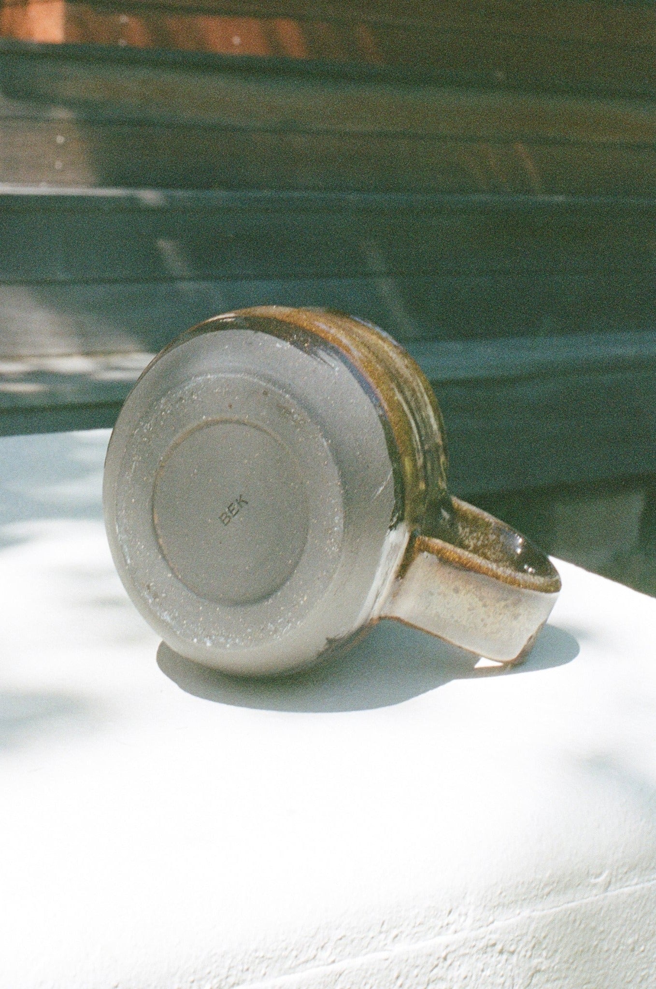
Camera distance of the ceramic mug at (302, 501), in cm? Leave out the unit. 41.8
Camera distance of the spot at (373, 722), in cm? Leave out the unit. 43.2
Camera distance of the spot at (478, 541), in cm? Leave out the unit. 45.3
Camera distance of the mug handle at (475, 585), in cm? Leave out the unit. 43.8
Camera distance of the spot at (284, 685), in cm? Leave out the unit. 44.9
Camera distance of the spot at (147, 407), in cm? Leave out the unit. 43.3
